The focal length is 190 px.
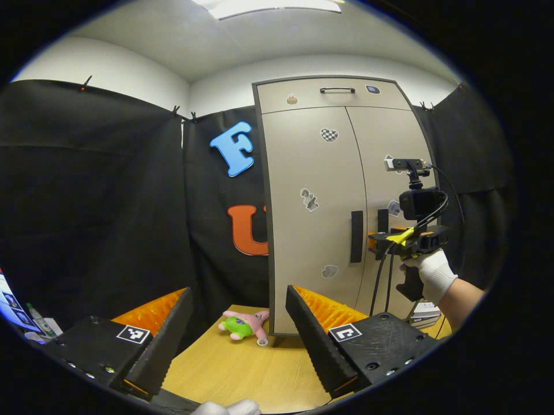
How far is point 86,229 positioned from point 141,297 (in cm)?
41.9

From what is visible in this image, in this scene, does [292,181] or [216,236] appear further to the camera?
[216,236]

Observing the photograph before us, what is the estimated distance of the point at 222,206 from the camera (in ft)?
3.251

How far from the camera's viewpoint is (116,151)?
1.734 ft

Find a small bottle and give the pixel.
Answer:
(40, 323)

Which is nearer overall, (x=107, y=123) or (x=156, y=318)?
(x=156, y=318)

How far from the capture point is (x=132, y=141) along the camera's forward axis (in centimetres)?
60.6

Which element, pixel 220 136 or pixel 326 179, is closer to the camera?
pixel 326 179

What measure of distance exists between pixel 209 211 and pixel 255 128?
59.9 cm

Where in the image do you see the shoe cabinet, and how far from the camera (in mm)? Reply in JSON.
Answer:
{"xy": [314, 191], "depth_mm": 467}

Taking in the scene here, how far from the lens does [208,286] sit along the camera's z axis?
0.997m

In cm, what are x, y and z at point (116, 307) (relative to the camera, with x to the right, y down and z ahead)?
(-63.1, 48.0, 42.8)

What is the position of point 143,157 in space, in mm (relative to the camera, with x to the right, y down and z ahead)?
(-609, -280, 672)

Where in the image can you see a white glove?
(431,276)

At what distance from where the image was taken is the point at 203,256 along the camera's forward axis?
3.245 ft

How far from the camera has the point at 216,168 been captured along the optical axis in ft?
3.257

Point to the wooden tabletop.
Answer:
(245,374)

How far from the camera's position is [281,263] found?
19.06 inches

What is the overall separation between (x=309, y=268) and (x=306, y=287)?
0.072 metres

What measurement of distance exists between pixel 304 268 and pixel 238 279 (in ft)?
2.160

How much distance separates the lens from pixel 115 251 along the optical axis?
0.500 meters
